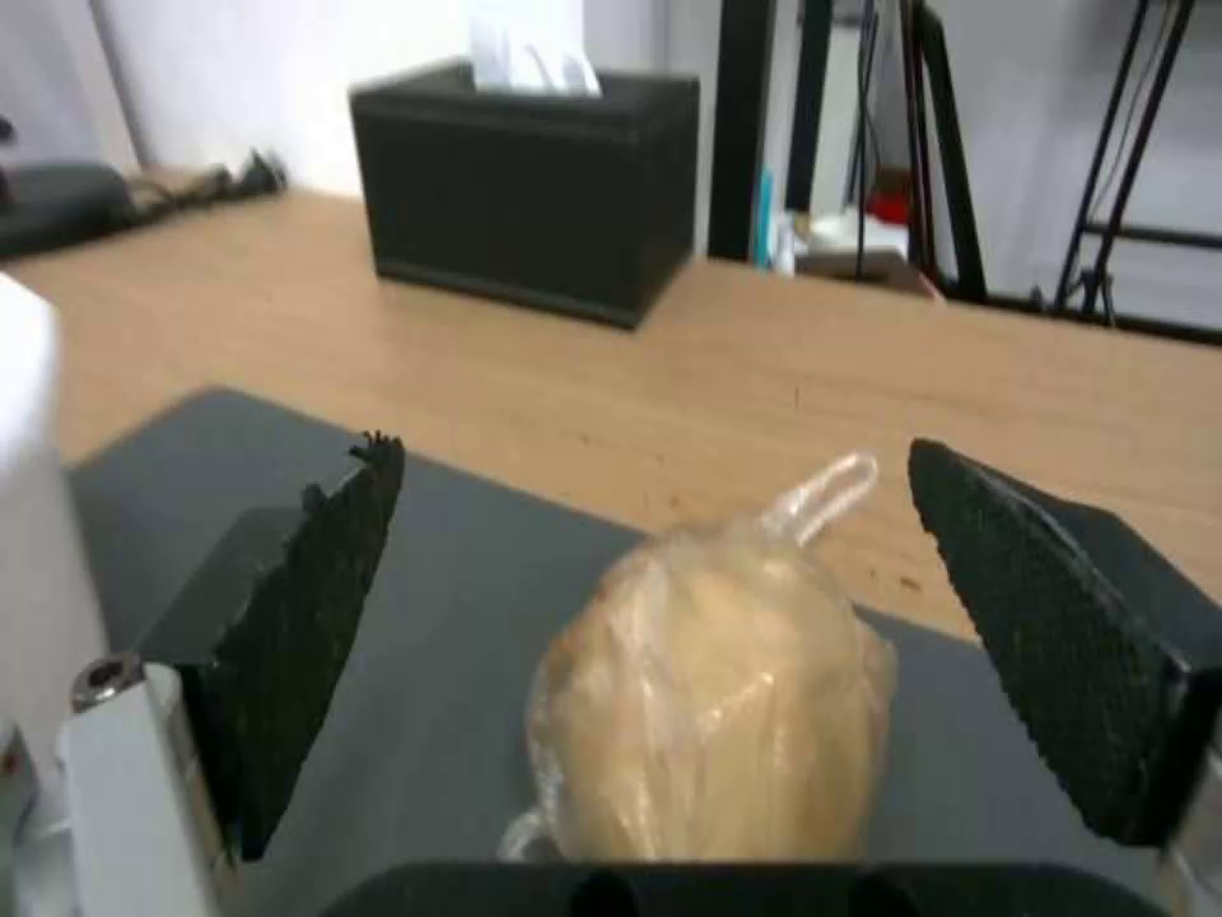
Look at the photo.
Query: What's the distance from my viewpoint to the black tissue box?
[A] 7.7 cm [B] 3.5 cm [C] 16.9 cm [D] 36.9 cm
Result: [D] 36.9 cm
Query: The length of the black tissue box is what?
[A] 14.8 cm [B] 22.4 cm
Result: [B] 22.4 cm
